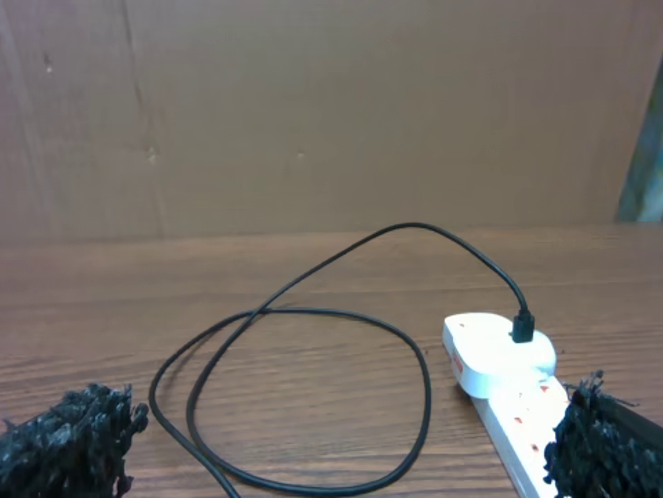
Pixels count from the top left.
(1) Compare the depth of the spot at pixel <641, 220> and the spot at pixel <213, 354>. Which is farther?
Solution: The spot at pixel <641, 220>.
(2) Say which is more distant from the camera: the spot at pixel <346, 349> or the spot at pixel <283, 273>.
Solution: The spot at pixel <283, 273>.
(3) Looking at this photo, what's the depth of the spot at pixel <58, 429>?
Solution: Around 73 mm.
(4) Could you estimate how far the spot at pixel <658, 150> is from the camera?
Solution: Around 623 mm.
(5) How far does the spot at pixel <49, 212> lie from the point of view of this shot?
Solution: Around 608 mm.
(6) How far is the spot at pixel <283, 273> located from the spot at pixel <49, 212>?
Solution: Around 337 mm.
(7) Based on this photo, what's the distance between the spot at pixel <658, 150> and the spot at pixel <346, 349>?
Solution: Around 560 mm.
